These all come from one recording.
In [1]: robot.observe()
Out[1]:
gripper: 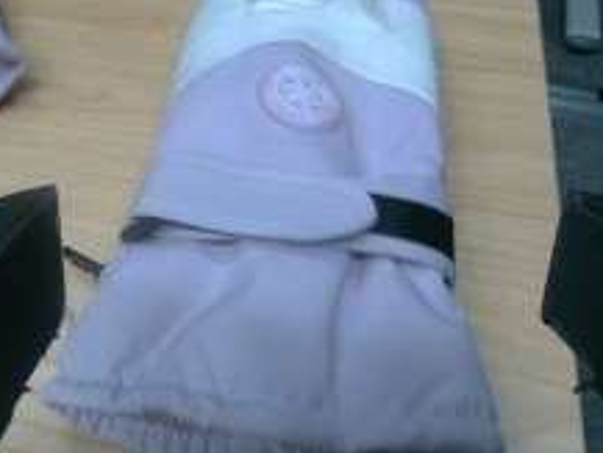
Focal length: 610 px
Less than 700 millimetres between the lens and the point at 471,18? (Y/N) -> Y
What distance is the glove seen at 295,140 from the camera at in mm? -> Approximately 192 millimetres
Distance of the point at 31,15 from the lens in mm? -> Approximately 299 millimetres
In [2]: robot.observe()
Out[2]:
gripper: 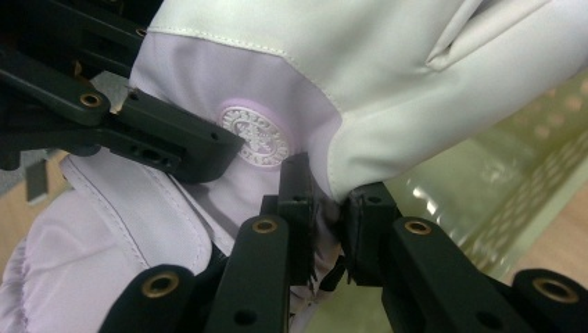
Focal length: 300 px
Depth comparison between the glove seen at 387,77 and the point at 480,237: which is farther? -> The point at 480,237
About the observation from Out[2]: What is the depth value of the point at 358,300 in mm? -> Approximately 207 millimetres
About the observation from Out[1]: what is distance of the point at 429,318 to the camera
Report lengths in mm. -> Approximately 163 millimetres
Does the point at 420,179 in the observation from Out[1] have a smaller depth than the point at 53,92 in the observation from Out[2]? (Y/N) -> N
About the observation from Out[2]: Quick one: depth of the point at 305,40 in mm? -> Approximately 72 millimetres
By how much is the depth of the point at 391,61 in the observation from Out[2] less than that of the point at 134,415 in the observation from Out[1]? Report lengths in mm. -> 81 millimetres
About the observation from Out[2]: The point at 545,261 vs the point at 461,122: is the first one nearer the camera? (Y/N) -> N
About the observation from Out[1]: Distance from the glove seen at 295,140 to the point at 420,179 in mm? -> Approximately 41 millimetres
